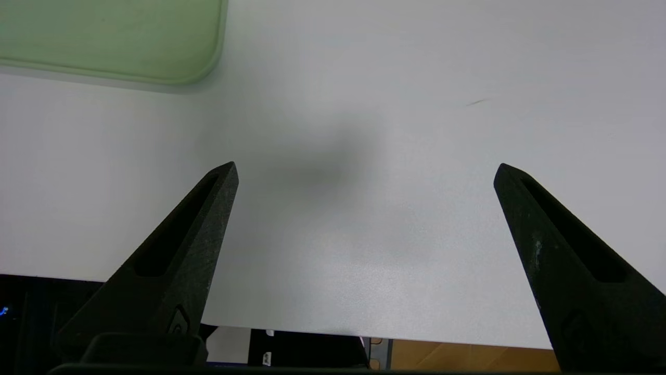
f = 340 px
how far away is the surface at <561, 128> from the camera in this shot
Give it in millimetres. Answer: approximately 266 mm
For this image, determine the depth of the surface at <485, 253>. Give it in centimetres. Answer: approximately 25.8 cm
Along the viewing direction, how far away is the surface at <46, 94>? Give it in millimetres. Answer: approximately 236 mm
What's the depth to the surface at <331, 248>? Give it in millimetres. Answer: approximately 249 mm
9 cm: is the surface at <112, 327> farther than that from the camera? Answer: no
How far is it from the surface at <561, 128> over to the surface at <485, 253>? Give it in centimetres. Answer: approximately 11.6 cm
